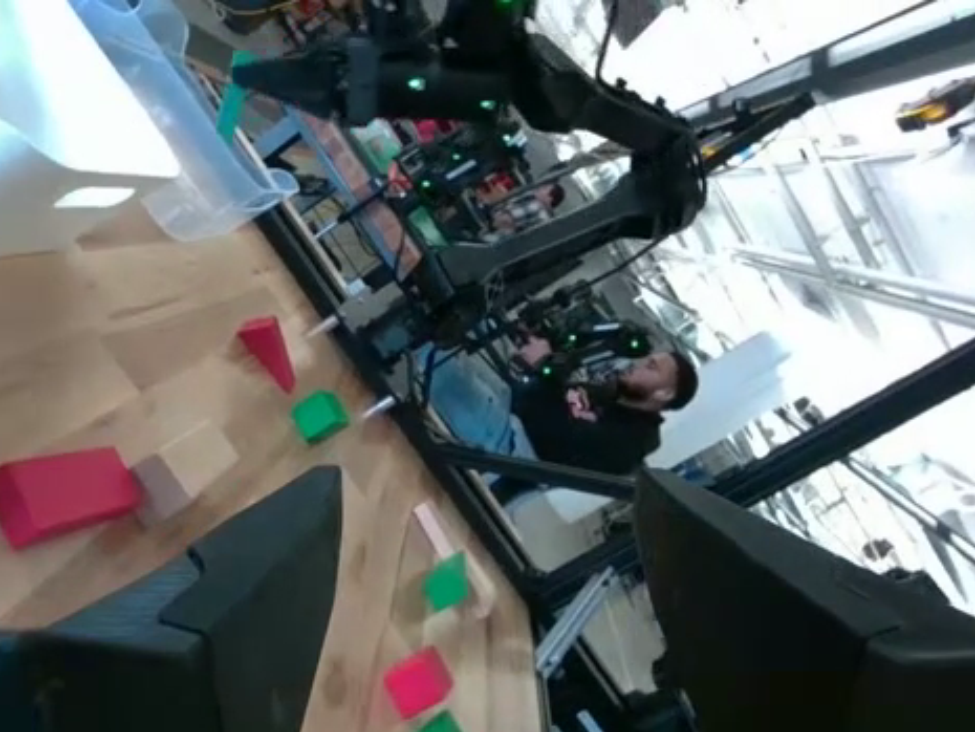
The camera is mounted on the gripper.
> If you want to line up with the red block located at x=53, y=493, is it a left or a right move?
left
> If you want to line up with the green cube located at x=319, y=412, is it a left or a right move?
left
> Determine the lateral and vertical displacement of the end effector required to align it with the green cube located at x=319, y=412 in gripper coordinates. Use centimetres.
It's 11 centimetres left and 15 centimetres down.
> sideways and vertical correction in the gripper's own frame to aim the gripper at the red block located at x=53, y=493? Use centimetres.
You'd move 16 centimetres left and 8 centimetres down.
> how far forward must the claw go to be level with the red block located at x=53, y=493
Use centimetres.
It's 14 centimetres.
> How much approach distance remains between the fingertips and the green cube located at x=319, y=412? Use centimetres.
Approximately 41 centimetres.
